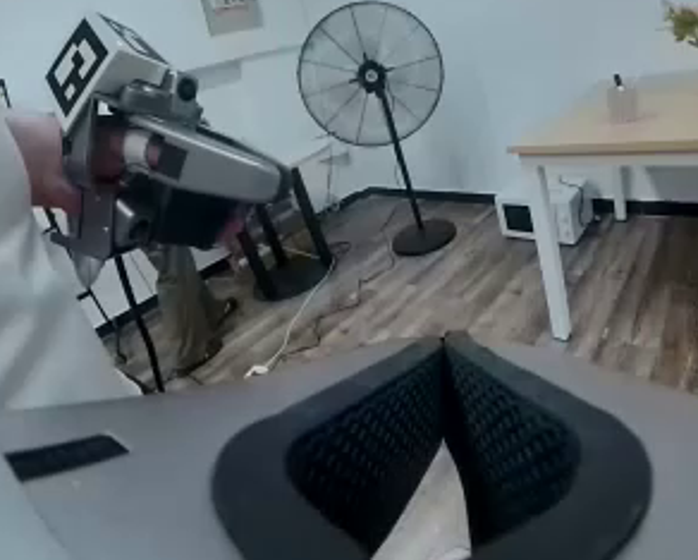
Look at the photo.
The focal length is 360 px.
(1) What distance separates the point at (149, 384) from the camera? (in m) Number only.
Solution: 1.9
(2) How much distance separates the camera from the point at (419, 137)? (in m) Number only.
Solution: 2.5
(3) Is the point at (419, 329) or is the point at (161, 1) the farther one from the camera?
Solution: point at (161, 1)
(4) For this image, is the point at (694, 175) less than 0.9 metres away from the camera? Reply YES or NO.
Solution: NO
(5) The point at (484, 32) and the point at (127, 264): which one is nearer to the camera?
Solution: point at (484, 32)
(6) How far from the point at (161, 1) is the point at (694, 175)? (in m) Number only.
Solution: 3.5
